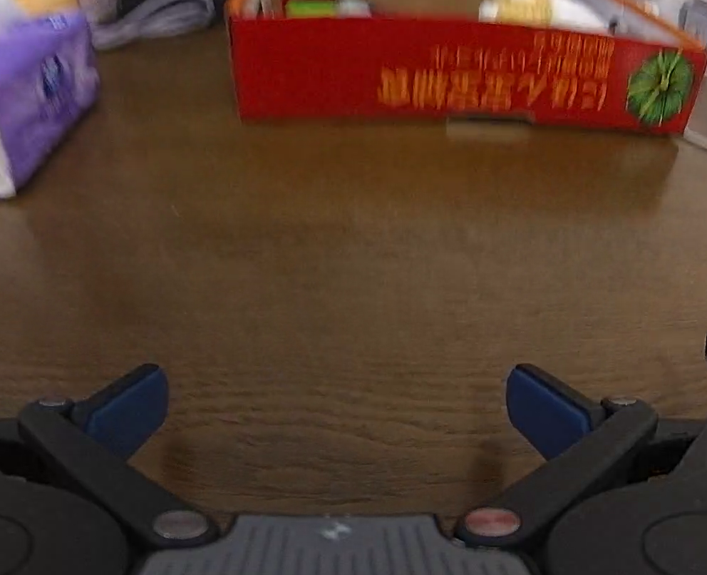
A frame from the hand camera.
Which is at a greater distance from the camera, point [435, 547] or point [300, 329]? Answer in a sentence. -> Point [300, 329] is further.
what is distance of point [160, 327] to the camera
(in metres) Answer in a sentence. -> Its depth is about 0.196 m.
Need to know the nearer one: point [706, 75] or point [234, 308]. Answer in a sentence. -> Point [234, 308] is in front.
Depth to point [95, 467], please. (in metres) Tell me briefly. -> About 0.072 m.
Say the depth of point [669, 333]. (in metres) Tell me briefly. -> Close to 0.202 m.
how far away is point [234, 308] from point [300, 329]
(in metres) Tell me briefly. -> Close to 0.028 m.
